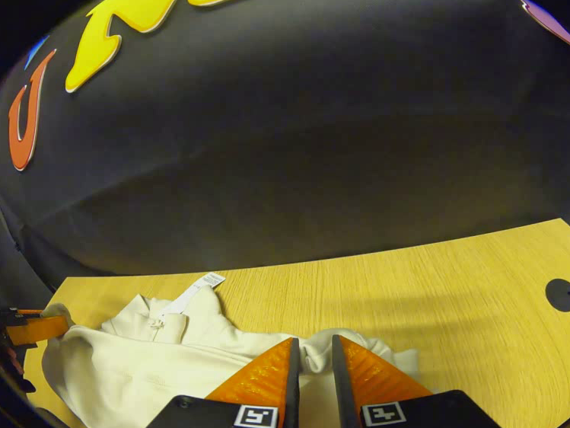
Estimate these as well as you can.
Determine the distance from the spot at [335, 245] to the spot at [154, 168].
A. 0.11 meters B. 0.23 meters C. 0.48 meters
B. 0.23 meters
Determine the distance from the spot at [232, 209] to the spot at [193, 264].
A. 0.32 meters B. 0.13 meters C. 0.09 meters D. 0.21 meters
B. 0.13 meters
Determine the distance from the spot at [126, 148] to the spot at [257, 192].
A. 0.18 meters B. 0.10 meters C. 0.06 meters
A. 0.18 meters
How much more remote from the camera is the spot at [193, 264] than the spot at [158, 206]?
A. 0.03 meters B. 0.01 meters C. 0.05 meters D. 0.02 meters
C. 0.05 meters
